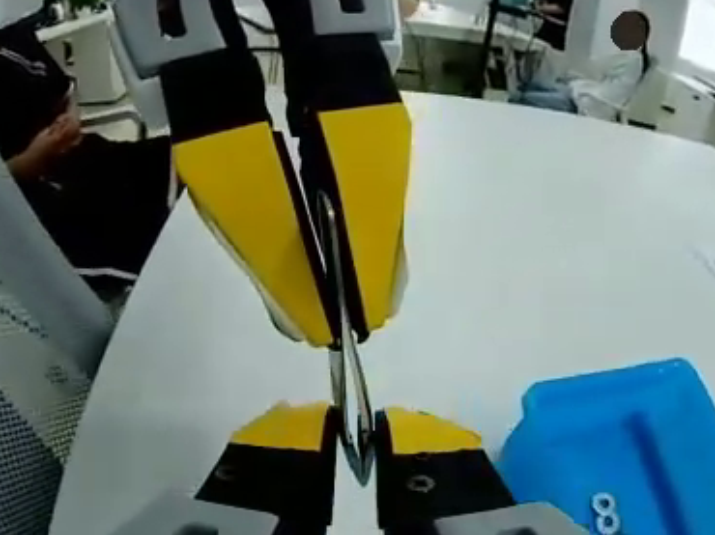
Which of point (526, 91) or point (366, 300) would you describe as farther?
point (526, 91)

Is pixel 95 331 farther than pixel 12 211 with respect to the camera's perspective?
Yes

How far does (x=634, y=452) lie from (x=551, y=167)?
1.336 feet

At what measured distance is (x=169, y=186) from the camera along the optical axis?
790 millimetres

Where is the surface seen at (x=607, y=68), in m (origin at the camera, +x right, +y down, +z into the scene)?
(1.328, -1.013, 1.669)

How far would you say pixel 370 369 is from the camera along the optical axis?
0.243m

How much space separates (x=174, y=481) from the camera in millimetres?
173

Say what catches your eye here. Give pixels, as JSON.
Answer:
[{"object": "tweezers", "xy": [350, 379]}]

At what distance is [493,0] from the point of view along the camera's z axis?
150.9 centimetres

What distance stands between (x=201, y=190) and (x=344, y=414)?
6.6 centimetres

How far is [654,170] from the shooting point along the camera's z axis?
21.43 inches

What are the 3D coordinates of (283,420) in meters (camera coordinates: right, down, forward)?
(-0.019, 0.039, 0.097)

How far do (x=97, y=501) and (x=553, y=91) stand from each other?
7.798ft

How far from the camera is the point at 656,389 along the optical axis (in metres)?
0.191

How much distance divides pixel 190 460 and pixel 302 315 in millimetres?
157

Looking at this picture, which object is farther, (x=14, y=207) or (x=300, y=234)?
(x=14, y=207)

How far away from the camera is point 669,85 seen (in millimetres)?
2548

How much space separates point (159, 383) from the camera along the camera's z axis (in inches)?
8.54
